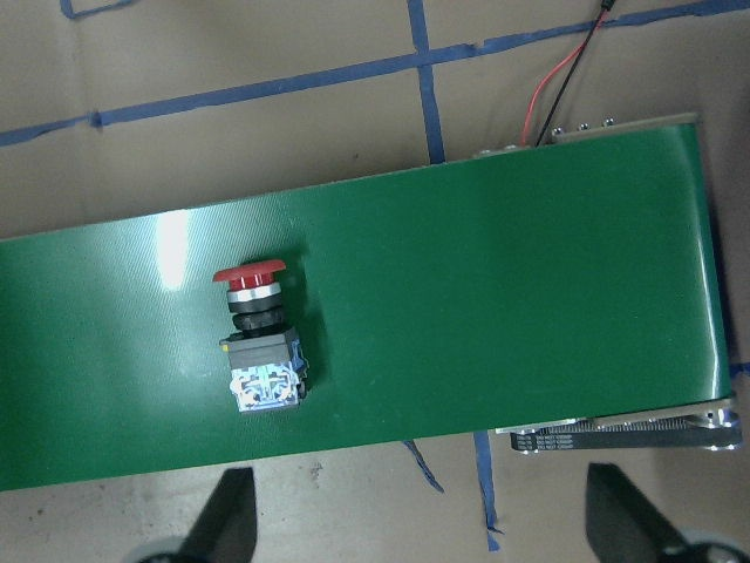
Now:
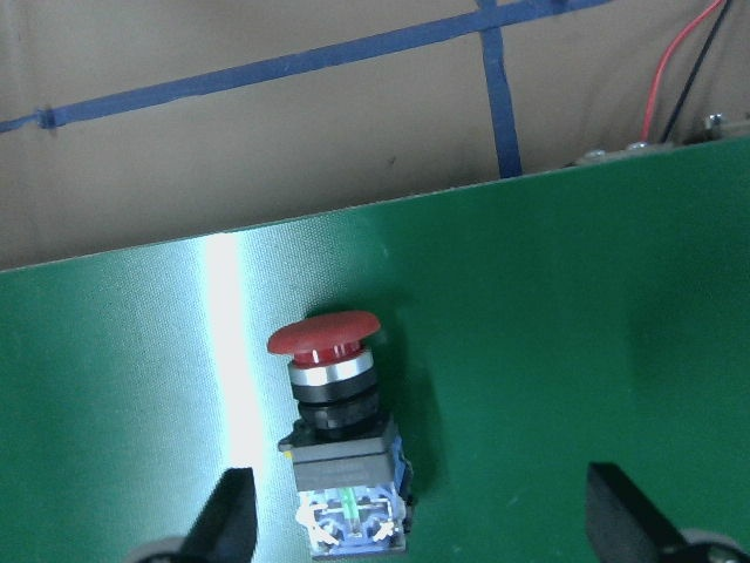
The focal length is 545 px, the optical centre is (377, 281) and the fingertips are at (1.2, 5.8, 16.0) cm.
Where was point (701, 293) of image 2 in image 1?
[543, 243]
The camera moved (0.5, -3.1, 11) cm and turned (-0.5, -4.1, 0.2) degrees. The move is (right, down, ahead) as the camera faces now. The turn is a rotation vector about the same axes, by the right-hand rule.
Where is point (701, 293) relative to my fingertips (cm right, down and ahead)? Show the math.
In image 1: (543, 243)
Lens distortion: small
Corrected for the turn = (543, 243) rotated by (0.5, 4.1, -0.2) degrees = (587, 237)
Disparity in x = 587 - 701 = -114 px
Pixels from centre = 587 - 377 = 210 px
Depth = (focal length × move right - pixels from centre × move ahead) / disparity = (545 × 0.5 - 210 × 11) / (-114) = (272.5 - 2310) / (-114) = -2037.5 / (-114) = 17.9 cm
Right of the camera = (x - centre x) × depth / focal length = (701 - 377) × 17.9 / 545 = 10.6 cm
Down from the camera = (y - centre y) × depth / focal length = (293 - 281) × 17.9 / 545 = 0.4 cm
From the fingertips = (right, down, depth) - fingertips = (10.6, 0.4, 17.9) - (1.2, 5.8, 16.0) = (9.4, -5.4, 1.9) cm
Between the fingers? no
